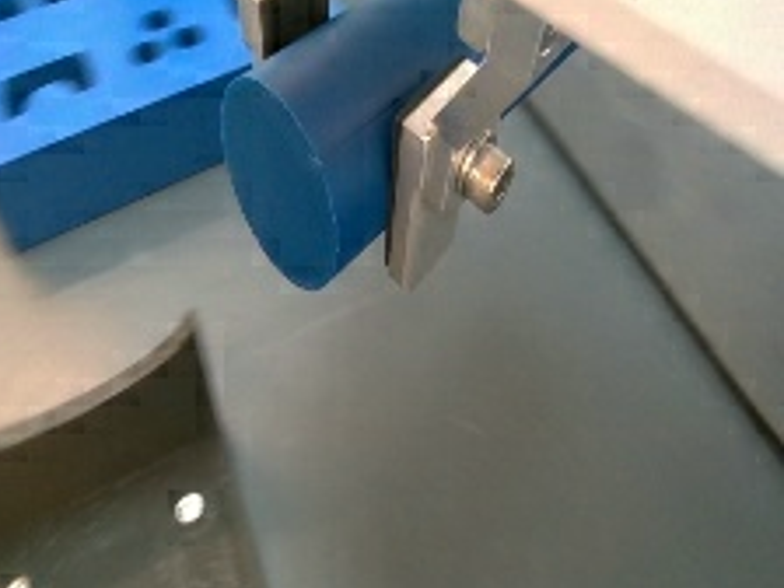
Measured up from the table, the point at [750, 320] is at 2 centimeters.
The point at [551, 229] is 0 centimeters above the table.
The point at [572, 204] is 0 centimeters above the table.
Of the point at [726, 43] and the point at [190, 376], the point at [726, 43] is higher.
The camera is 25 centimeters above the table.
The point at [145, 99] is 5 centimeters above the table.
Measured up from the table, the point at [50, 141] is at 5 centimeters.
